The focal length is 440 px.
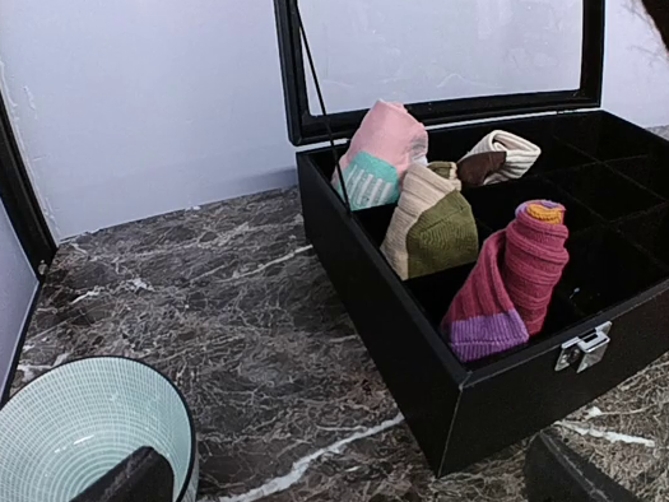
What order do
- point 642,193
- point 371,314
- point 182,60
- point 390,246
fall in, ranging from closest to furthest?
point 371,314 < point 390,246 < point 642,193 < point 182,60

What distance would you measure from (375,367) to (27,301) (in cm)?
35.5

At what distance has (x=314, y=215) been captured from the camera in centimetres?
32.3

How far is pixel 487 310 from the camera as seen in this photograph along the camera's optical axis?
0.19 m

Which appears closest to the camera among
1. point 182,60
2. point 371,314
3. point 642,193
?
point 371,314

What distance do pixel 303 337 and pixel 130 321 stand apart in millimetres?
132

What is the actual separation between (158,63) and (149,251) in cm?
18.3

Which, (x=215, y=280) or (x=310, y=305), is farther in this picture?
(x=215, y=280)

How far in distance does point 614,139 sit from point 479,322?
13.40 inches

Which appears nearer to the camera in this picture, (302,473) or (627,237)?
(302,473)

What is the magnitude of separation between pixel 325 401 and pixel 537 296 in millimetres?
126

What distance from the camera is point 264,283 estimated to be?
32.5 centimetres

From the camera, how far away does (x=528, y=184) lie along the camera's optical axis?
311 millimetres

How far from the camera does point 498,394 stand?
159 millimetres

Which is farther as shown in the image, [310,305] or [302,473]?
[310,305]

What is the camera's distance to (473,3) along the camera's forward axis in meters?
0.42

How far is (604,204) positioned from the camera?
13.31 inches

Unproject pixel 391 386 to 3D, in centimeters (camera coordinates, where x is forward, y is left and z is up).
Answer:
(22.9, -3.1, -7.4)

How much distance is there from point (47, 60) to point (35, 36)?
0.095 ft

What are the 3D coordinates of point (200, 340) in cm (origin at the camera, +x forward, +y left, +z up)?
(27.8, 8.9, -6.0)

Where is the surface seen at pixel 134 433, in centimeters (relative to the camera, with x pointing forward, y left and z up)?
(18.7, 9.8, -9.0)

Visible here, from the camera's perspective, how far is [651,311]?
0.589ft

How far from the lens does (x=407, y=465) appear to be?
196 mm
